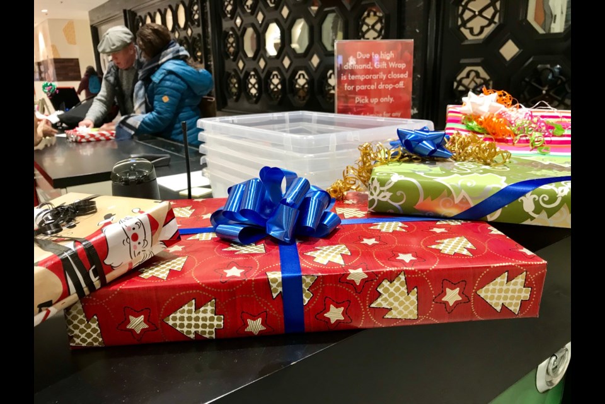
The gold curling ribbon at x=401, y=154 sits 874mm from the camera.
The spot at x=466, y=268 appears at a camera distance of 613mm.
The Euclidean distance from the green wrapped gift at x=478, y=189 to the gold curling ribbon at x=401, y=154 measures 158mm.
In this image, the depth of the green wrapped gift is roughly 753mm.
The Euclidean distance from the spot at x=466, y=268 to the large blue bow at x=274, y=209 measures 246mm.
